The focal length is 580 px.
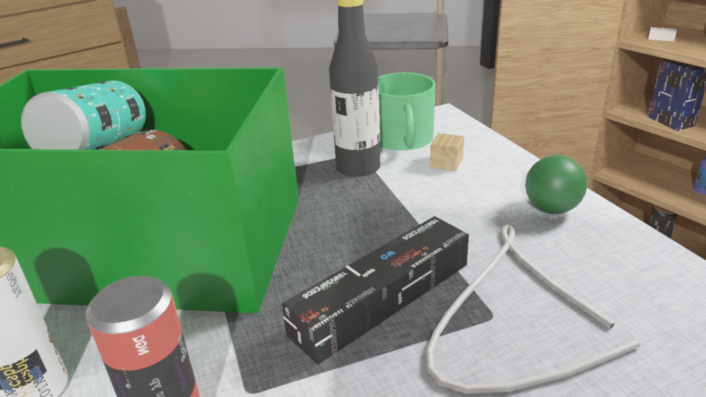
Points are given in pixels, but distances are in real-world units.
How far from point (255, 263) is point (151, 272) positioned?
3.79 inches

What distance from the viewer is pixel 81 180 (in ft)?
1.615

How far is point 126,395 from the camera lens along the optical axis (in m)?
0.387

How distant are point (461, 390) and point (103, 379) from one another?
29.8 centimetres

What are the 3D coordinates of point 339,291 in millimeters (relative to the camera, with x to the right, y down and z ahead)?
(-12, 82, 511)

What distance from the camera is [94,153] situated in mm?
476

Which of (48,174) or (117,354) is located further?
(48,174)

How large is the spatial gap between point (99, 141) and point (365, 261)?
0.280m

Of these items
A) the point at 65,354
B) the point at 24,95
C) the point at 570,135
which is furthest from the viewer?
the point at 570,135

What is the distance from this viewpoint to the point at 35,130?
0.538m

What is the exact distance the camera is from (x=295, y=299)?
50.5cm

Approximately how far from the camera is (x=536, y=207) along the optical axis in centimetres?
66.2

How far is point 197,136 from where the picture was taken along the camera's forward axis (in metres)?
0.682

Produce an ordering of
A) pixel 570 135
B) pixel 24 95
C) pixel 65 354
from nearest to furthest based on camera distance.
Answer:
1. pixel 65 354
2. pixel 24 95
3. pixel 570 135

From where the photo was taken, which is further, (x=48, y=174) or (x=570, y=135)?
(x=570, y=135)

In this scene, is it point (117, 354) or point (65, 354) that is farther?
point (65, 354)

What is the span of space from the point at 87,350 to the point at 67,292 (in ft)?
0.241

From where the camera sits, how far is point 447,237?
0.571 meters

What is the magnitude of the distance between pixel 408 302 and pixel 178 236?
8.61 inches

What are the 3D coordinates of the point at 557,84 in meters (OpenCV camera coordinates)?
(0.562, -0.313, 1.606)

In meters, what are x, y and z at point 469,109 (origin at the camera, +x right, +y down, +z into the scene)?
(0.550, -0.423, 2.762)

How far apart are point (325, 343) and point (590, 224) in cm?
34.0

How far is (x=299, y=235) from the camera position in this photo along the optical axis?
2.156ft
